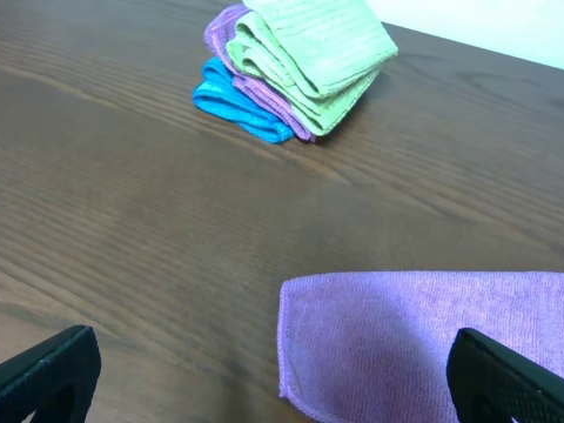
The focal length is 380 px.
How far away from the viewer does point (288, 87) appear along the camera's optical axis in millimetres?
295

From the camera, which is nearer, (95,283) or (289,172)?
(95,283)

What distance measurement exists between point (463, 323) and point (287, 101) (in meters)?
0.204

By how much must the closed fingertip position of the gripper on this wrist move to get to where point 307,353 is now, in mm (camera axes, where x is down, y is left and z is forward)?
(41, -17, 108)

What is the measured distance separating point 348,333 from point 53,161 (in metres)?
0.249

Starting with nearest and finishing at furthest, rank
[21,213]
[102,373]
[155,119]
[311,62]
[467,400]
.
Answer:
1. [467,400]
2. [102,373]
3. [21,213]
4. [311,62]
5. [155,119]

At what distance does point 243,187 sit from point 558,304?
8.73 inches

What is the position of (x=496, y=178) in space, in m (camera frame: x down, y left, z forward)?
(-0.030, -0.190, 0.343)

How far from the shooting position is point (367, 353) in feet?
0.673

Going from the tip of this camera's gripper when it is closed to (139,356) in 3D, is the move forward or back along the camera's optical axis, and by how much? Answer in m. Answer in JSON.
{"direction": "forward", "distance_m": 0.109}

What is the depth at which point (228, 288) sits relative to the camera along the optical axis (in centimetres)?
23.8

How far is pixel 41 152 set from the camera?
0.957 feet

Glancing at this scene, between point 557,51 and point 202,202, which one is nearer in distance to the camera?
point 202,202

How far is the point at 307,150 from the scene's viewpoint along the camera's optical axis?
0.333 meters

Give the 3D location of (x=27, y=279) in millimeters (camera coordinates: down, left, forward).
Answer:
(41, 154, 224)

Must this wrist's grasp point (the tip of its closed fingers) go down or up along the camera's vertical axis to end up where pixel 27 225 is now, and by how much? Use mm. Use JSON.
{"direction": "up", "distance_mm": 25}

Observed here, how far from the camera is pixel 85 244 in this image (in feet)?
0.801

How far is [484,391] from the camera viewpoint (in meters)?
0.082

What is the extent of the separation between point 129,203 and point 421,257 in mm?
211

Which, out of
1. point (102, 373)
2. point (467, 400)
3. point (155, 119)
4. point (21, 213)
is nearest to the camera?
point (467, 400)

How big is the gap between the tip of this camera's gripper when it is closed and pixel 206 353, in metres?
0.129

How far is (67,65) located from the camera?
37.4 centimetres

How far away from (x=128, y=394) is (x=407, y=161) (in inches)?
10.94

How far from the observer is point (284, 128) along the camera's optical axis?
1.059 ft

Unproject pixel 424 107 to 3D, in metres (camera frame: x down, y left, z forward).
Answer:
(-0.109, -0.149, 0.404)

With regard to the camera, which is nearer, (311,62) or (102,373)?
(102,373)

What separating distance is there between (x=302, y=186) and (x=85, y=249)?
16.3cm
